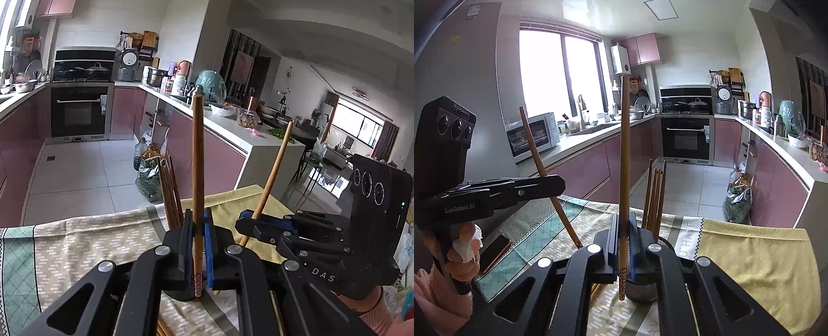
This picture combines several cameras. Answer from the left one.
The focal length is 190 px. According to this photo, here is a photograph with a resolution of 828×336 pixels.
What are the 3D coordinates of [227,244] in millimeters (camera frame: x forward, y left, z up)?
(92, -11, -40)

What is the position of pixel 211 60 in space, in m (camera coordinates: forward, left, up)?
(1.776, -0.067, 1.167)

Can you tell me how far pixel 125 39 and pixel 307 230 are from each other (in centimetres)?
290.9

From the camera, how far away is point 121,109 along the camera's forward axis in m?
2.119

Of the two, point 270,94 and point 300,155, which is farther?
point 270,94

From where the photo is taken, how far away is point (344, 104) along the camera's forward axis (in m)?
5.086

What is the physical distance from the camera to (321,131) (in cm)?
580.5

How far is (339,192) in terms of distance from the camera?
3.500 metres

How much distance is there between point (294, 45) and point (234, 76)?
1.569 meters

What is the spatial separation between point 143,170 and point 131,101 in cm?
122.0

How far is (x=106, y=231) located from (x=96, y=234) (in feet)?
0.081

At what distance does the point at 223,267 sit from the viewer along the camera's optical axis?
0.242ft

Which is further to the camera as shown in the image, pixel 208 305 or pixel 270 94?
pixel 270 94

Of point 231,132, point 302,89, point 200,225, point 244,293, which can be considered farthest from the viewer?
point 302,89

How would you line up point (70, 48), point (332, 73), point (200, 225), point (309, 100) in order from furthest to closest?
point (309, 100), point (332, 73), point (70, 48), point (200, 225)

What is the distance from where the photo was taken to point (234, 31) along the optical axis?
2.944 m

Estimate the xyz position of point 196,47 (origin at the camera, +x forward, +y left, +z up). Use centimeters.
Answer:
(159.3, 9.0, 122.0)

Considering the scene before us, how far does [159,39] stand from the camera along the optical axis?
2273mm

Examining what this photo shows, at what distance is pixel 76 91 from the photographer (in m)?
1.655

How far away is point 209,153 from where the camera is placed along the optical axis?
3.532ft

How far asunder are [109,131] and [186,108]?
1517mm

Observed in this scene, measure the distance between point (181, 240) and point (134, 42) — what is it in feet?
9.553

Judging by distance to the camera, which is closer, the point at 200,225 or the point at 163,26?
the point at 200,225
